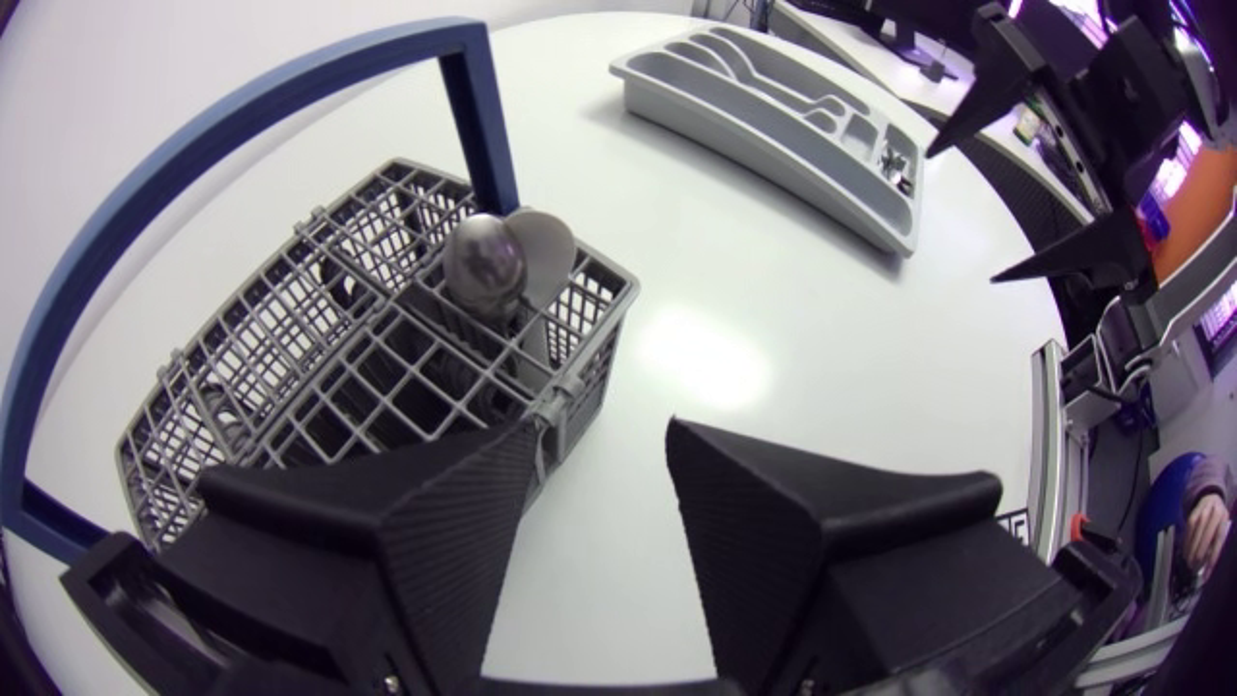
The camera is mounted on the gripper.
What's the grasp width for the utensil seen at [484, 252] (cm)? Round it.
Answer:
~3 cm
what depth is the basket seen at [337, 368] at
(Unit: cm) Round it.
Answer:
~14 cm
